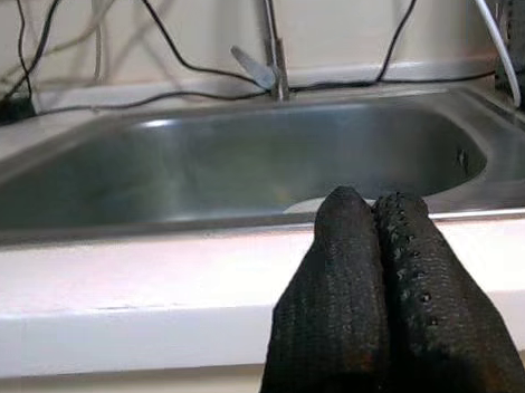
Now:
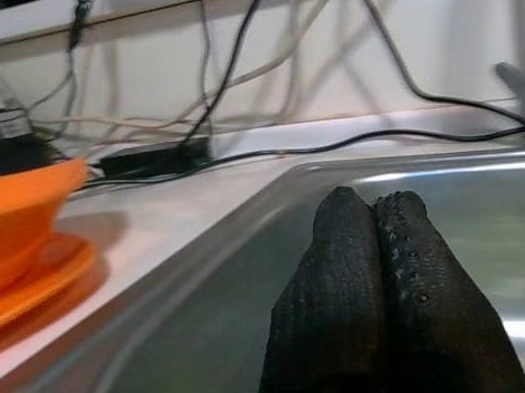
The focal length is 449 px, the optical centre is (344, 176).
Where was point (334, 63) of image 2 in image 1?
[135, 40]
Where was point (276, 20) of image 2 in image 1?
[82, 4]
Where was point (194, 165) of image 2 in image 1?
[19, 116]
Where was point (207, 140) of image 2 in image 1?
[28, 97]
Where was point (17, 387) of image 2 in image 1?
out of view
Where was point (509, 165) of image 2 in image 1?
[246, 113]
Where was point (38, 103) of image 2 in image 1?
out of view
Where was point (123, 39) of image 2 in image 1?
out of view
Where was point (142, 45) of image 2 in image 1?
out of view
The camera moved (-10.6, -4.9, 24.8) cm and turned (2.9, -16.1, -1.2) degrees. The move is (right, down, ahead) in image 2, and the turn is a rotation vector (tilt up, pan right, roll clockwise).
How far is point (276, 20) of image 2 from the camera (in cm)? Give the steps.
Match in image 1: (82, 4)
Lens distortion: small
Corrected for the turn = (82, 4) rotated by (-2.9, 16.1, 1.2) degrees = (236, 43)
Shift in x = 236 - 276 = -40 px
Pixels from centre = 236 - 344 = -108 px
Depth = (focal length × move right - pixels from centre × move ahead) / shift = (449 × (-10.6) - (-108) × 24.8) / (-40) = (-4759.4 - (-2678.4)) / (-40) = -2081 / (-40) = 52.0 cm
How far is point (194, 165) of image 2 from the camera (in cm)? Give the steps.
Match in image 1: (19, 116)
Lens distortion: small
Corrected for the turn = (19, 116) rotated by (-2.9, 16.1, 1.2) degrees = (184, 141)
Shift in y = 141 - 165 = -24 px
Pixels from centre = 141 - 176 = -35 px
Depth = (focal length × move down - pixels from centre × move ahead) / shift = (449 × (-4.9) - (-35) × 24.8) / (-24) = (-2200.1 - (-868)) / (-24) = -1332.1 / (-24) = 55.5 cm
